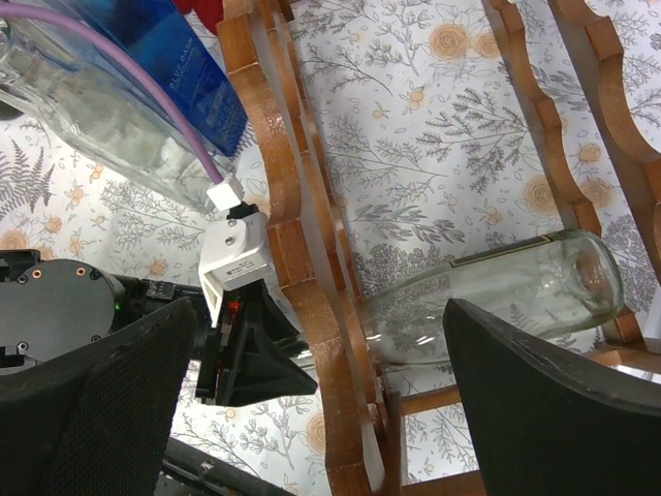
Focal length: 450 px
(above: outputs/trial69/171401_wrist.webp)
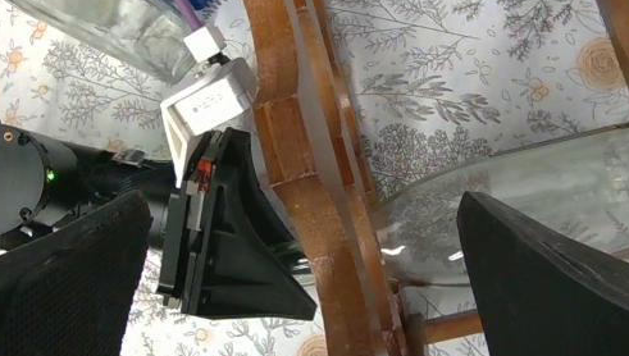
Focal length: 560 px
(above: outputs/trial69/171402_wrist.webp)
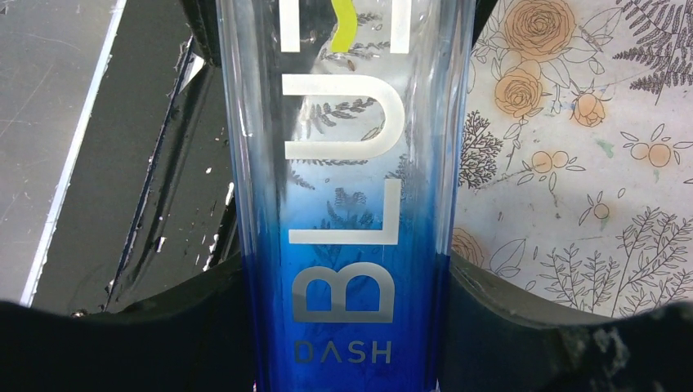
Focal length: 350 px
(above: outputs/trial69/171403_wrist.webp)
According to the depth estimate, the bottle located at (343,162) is 0.087 metres from the camera.
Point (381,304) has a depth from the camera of 0.098 metres.
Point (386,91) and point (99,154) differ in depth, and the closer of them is point (386,91).
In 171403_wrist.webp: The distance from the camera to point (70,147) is 0.249 metres.
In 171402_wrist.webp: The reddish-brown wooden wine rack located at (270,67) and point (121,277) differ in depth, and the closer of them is point (121,277).
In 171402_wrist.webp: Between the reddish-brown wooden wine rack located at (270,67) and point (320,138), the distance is 0.030 metres.
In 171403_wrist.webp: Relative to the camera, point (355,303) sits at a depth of 0.098 metres.
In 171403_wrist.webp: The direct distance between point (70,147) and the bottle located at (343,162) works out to 0.257 metres.
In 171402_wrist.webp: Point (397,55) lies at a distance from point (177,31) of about 0.176 metres.
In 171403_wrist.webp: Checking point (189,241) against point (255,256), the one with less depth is point (255,256).
